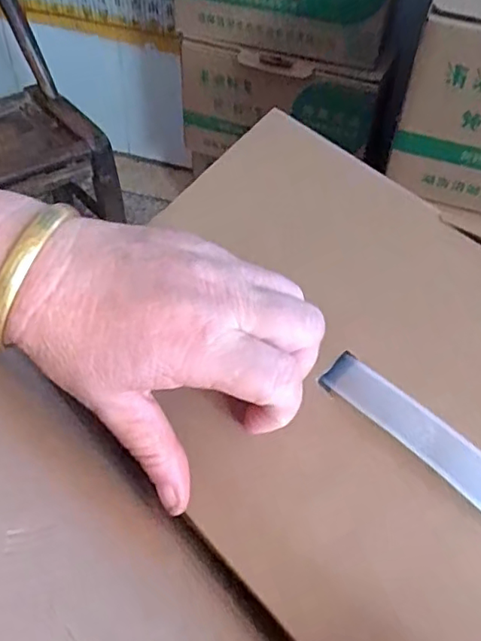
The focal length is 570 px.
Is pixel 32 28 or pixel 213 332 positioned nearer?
pixel 213 332

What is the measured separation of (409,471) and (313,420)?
0.043m

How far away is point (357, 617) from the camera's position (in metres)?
0.208

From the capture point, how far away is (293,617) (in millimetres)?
211

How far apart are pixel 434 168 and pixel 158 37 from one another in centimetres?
89.3

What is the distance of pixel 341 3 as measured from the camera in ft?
2.901

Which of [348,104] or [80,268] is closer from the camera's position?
[80,268]

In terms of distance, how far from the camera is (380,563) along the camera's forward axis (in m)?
0.215

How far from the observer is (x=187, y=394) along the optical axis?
0.825 feet

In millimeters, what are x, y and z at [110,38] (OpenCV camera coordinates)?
(-310, -671, 1360)

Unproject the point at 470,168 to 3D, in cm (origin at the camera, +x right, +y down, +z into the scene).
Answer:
(26.9, -17.8, 66.3)

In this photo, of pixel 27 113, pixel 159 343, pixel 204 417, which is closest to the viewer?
pixel 159 343

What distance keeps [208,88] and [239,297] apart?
99.6 centimetres

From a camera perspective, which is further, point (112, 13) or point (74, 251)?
point (112, 13)

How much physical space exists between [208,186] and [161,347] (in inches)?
5.43

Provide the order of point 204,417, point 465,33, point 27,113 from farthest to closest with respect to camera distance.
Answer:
point 27,113 > point 465,33 > point 204,417

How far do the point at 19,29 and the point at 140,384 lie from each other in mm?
1501

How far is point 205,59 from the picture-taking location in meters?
1.052

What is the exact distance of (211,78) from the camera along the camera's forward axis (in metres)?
1.074

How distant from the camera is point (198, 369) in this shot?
0.676ft

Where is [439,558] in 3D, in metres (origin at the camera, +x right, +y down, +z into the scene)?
(0.074, 0.089, 0.210)

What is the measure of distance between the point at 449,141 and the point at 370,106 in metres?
0.388

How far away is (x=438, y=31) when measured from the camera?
1.849ft
